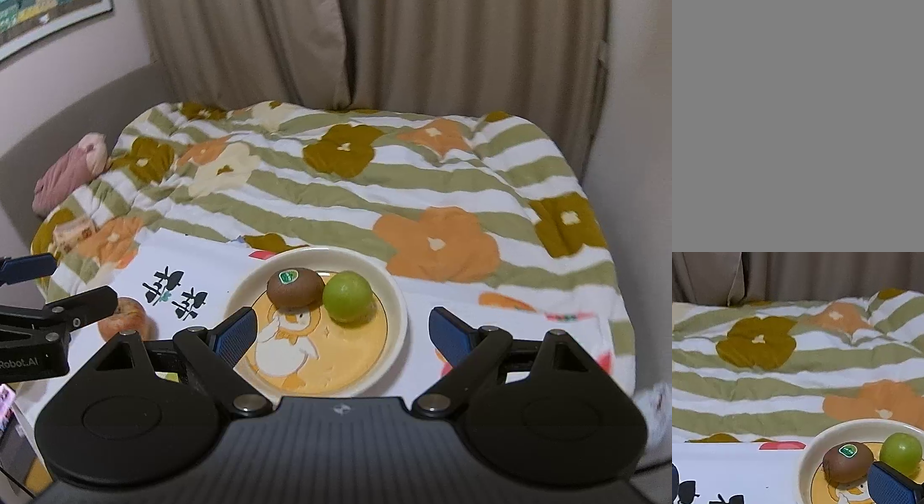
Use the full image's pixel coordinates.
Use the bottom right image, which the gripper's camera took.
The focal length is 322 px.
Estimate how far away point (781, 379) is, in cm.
86.8
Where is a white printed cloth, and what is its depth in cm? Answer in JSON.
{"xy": [734, 482], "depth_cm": 38.2}
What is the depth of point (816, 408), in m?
0.744
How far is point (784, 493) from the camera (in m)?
0.365
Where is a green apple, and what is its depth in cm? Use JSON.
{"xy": [901, 453], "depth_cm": 34.3}
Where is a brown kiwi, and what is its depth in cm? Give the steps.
Position in the image: (847, 461)
Opposite edges: (843, 443), (854, 484)
Size in the image = sqrt((854 - 843)^2 + (484 - 443)^2) = 42 px
Real size: about 4.9 cm
Depth = focal length * real size / size in the image = 322 * 4.9 / 42 = 37.6 cm
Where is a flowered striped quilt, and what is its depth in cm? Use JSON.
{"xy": [734, 370], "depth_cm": 92.2}
